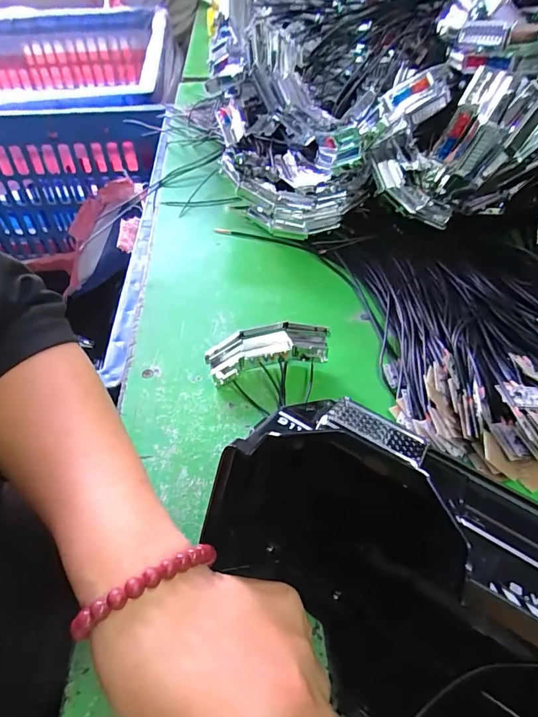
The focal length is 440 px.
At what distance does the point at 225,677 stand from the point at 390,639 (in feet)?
0.359

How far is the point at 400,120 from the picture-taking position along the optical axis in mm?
392

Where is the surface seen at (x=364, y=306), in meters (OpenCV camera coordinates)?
(0.091, -0.049, 0.426)

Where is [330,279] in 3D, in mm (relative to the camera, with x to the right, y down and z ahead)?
(62, -79, 449)

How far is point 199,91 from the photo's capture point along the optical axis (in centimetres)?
76.6

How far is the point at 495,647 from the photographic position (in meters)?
0.213

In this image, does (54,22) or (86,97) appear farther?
(54,22)

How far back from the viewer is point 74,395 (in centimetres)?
24.8

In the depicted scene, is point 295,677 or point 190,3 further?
point 190,3

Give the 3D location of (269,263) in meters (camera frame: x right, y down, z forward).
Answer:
(0.000, -0.098, 0.462)

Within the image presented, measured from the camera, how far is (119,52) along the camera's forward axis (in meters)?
1.340

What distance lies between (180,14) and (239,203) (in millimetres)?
1201

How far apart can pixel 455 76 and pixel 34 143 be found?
2.501 feet

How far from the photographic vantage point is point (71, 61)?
1337mm

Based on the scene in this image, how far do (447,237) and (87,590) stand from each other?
0.460 metres

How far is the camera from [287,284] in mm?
442

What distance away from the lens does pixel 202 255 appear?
47.7 cm

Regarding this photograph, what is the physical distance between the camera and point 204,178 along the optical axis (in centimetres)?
56.8

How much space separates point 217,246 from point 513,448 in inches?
13.52

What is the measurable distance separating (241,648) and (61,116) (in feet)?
3.085

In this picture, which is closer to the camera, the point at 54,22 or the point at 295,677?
the point at 295,677

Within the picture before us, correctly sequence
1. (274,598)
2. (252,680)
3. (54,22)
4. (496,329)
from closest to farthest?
(252,680) → (274,598) → (496,329) → (54,22)

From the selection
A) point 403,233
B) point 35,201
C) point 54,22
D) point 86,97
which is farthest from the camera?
point 54,22
